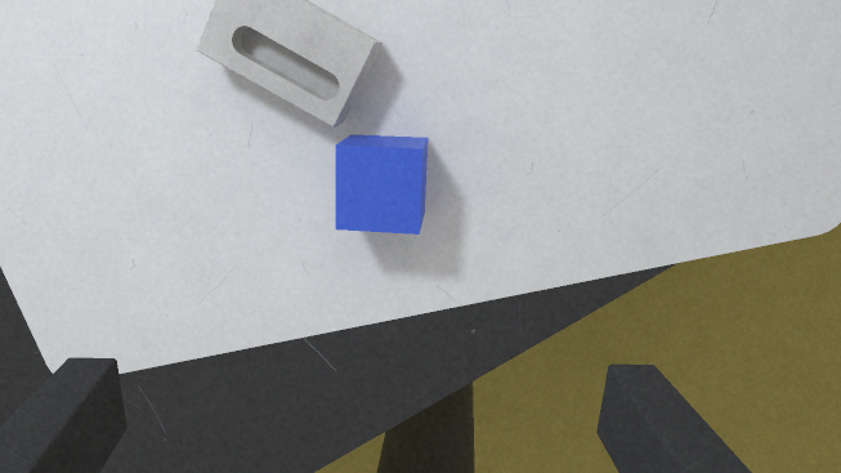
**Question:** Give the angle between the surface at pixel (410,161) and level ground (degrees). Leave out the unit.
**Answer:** 0

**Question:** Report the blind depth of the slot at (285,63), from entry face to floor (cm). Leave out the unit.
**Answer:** 1

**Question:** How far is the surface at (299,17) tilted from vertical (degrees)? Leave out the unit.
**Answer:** 90

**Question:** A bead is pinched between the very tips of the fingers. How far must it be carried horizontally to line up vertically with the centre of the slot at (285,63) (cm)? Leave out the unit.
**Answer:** 8

